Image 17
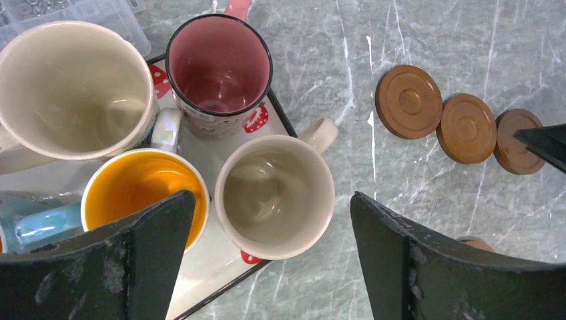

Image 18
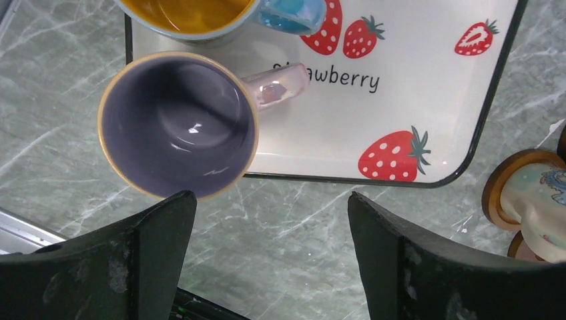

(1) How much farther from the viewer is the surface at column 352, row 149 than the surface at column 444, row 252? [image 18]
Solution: 23.5 cm
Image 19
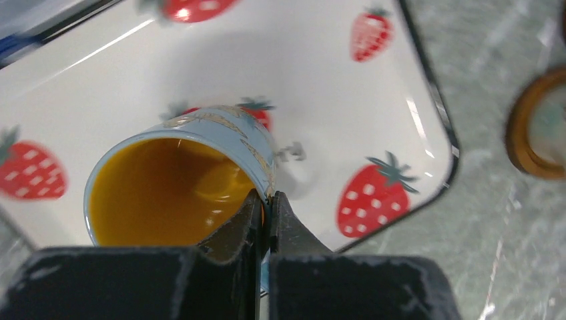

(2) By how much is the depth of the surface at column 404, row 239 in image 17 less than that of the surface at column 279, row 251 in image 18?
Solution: 25.4 cm
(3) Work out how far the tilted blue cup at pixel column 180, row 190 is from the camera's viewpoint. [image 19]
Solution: 18.3 cm
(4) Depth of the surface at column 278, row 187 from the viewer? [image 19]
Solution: 25.6 cm
